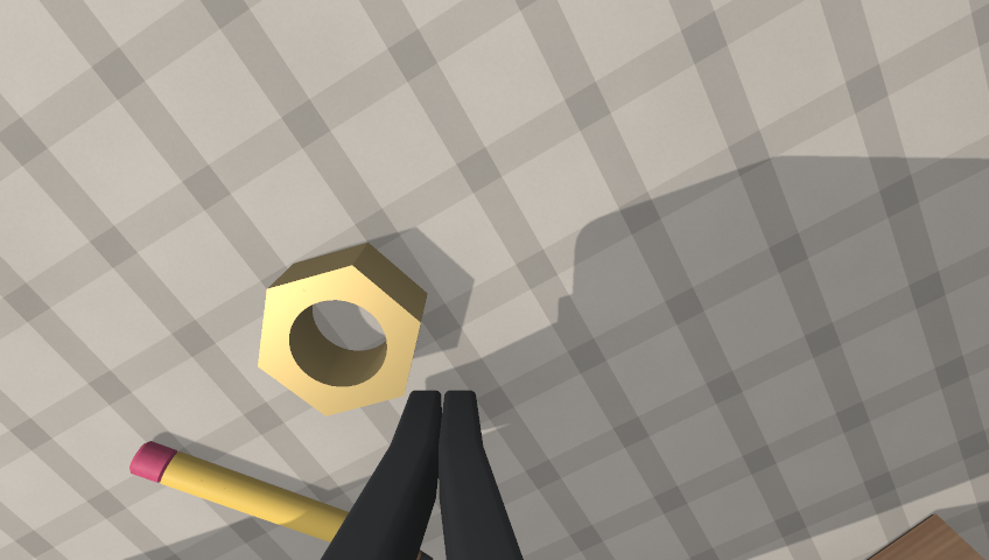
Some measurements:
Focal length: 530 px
Q: fingertip offset to the nut in gripper frame? (in centimeters)
left 3.1, up 2.2 and back 0.4
Is the fingertip distance to the surface at (x=532, y=533) shorter than 3 centimeters? Reply YES or NO.
NO
Relative to the hand, does the pen fall on the left or right?
left
Where does the pen lie vertically with respect to the gripper's line of approach, according to the wrist camera? (in centimeters)
down 2.4
How much should the hand move in the plane normal to the approach direction to point right at the surface at (x=630, y=543)? (in centimeters)
right 6.4 and down 5.8
What's the remaining forward stroke to the surface at (x=630, y=543)? (in centimeters)
0.9
